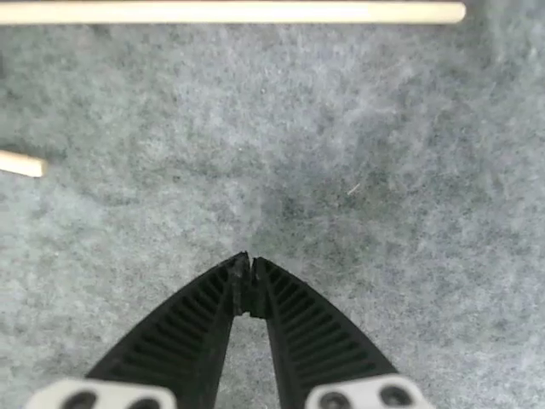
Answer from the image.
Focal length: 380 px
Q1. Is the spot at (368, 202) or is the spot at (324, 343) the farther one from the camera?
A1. the spot at (368, 202)

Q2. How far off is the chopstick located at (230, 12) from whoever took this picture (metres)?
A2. roughly 0.113 m

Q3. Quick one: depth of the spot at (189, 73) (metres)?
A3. roughly 0.117 m

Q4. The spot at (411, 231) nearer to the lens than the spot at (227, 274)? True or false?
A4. false

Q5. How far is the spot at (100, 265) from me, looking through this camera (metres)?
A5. roughly 0.128 m

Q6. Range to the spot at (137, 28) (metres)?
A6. roughly 0.113 m

